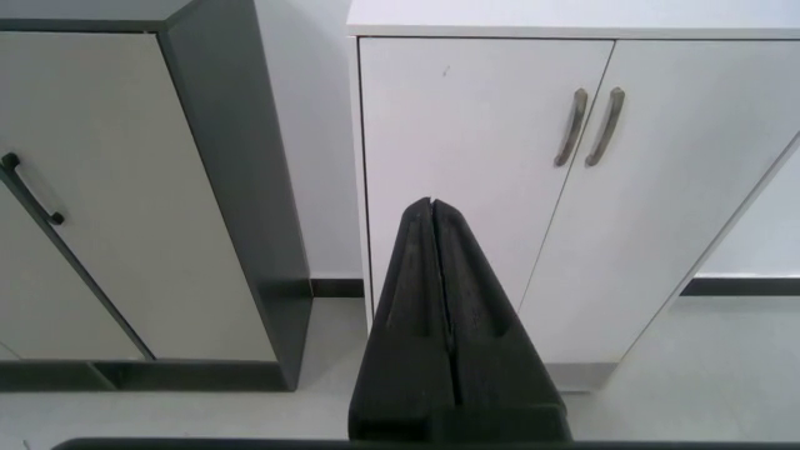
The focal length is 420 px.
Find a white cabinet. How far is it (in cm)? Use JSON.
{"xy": [501, 163], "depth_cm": 47.0}
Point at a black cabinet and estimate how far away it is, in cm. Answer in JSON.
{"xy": [151, 188], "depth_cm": 49.1}
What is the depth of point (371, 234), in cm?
54.6
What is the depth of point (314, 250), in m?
0.974
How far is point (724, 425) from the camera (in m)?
0.864
